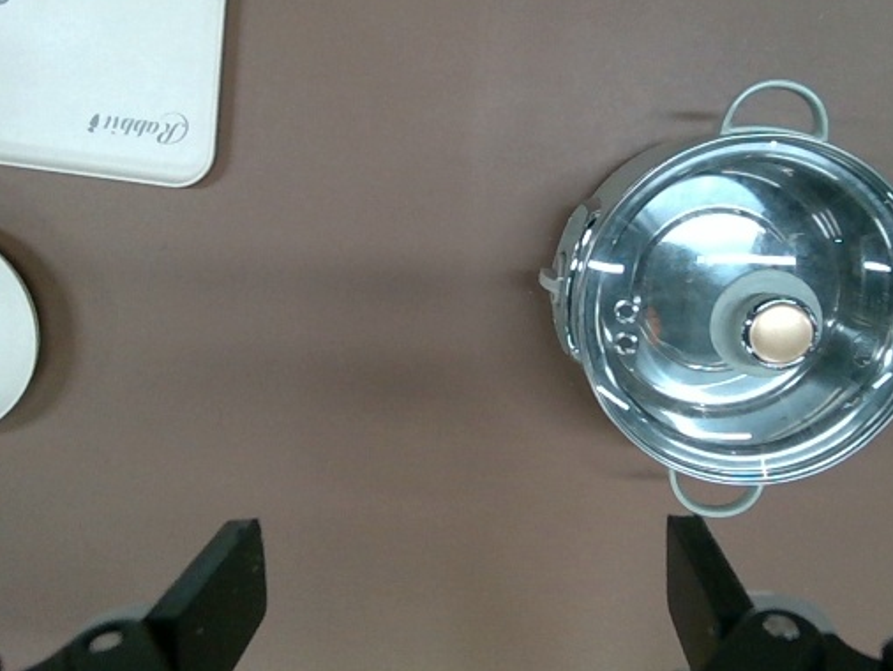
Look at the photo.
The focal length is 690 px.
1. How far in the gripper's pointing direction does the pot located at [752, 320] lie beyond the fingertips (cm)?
24.7cm
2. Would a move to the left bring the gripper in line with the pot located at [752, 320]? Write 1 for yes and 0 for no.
0
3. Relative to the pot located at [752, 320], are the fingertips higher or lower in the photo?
lower
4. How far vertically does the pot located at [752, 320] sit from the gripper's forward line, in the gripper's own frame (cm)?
up: 0.7cm
